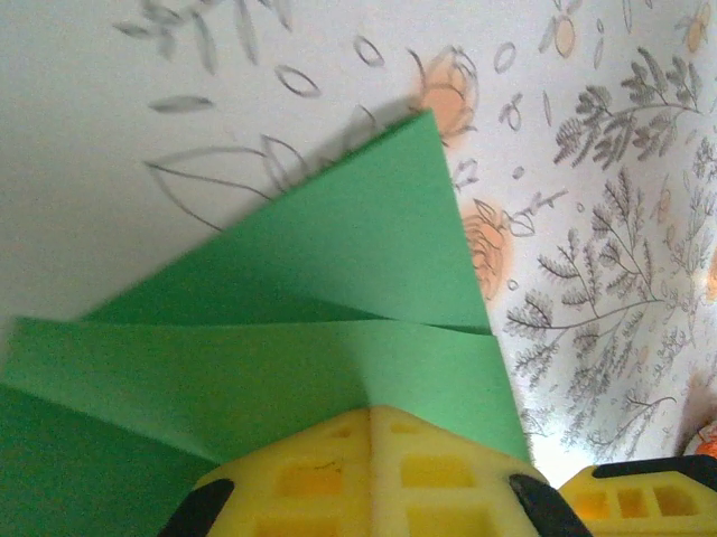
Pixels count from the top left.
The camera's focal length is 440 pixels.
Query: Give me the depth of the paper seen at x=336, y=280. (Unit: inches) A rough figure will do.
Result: The depth is 3in.
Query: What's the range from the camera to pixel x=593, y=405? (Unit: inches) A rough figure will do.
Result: About 7in.
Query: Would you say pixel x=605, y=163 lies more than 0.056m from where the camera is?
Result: Yes
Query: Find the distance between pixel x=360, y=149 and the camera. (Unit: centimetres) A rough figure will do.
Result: I'd say 8cm.
